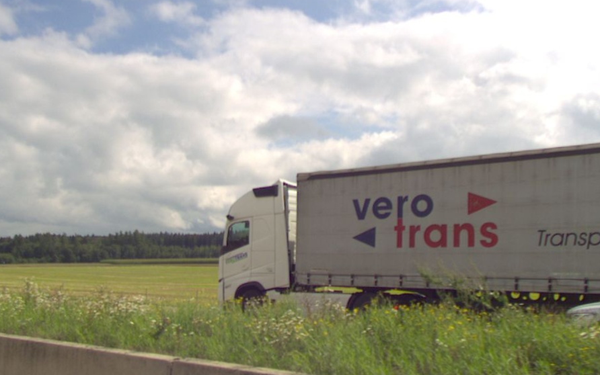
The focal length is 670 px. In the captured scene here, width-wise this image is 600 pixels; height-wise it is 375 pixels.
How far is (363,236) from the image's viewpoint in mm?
16564

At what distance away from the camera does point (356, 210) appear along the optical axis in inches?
659

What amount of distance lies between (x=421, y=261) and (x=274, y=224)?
13.7 m

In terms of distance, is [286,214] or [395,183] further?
[286,214]

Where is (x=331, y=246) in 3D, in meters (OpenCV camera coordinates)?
(0.78, 1.46, 17.12)

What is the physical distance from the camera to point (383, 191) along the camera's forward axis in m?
16.4

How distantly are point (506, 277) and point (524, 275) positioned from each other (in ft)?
1.23

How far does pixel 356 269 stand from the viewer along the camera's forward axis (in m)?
16.5

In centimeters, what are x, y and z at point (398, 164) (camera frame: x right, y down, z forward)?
(229, -49, 1623)

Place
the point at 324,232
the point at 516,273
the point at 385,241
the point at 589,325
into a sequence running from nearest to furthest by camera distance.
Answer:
1. the point at 589,325
2. the point at 516,273
3. the point at 385,241
4. the point at 324,232

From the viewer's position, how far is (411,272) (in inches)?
625

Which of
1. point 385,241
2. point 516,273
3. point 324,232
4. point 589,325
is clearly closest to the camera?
point 589,325

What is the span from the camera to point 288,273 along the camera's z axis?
17790 millimetres

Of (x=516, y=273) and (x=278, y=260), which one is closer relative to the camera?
(x=516, y=273)

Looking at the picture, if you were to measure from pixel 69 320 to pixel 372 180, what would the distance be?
10976 mm

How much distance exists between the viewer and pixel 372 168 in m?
16.7

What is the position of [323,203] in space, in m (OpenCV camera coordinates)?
(0.60, 0.43, 17.41)

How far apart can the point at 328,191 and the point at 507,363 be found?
43.7 feet

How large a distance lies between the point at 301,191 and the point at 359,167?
2044 mm

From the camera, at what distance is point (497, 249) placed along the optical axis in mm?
14645

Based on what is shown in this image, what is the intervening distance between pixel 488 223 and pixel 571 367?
11731mm

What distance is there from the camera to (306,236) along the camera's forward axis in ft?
57.7
